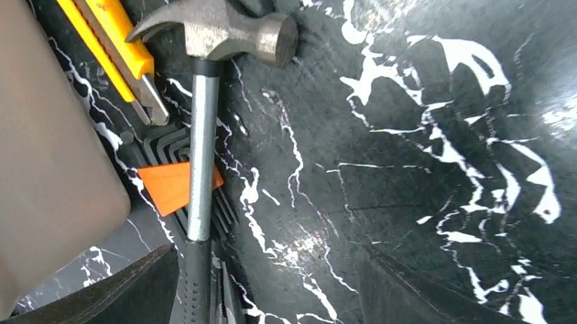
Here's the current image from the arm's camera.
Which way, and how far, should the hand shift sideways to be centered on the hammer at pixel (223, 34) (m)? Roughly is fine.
For the hammer at pixel (223, 34): 0.01 metres to the left.
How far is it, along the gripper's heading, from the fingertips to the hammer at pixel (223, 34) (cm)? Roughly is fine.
Still 7 centimetres.
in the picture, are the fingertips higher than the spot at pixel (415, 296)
Yes.
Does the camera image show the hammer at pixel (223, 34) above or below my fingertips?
The hammer at pixel (223, 34) appears above the fingertips in the camera image.
